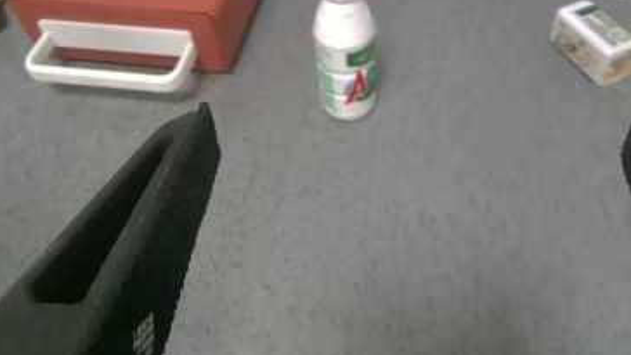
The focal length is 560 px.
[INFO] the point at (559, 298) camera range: 0.400 metres.
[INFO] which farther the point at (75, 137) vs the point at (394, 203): The point at (75, 137).
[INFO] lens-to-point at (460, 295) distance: 0.411 metres.
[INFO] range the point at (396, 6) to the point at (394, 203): 0.261 metres.
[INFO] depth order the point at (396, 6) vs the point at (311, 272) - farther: The point at (396, 6).
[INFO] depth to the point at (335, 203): 0.468 metres.
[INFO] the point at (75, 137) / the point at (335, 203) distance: 0.250 metres.
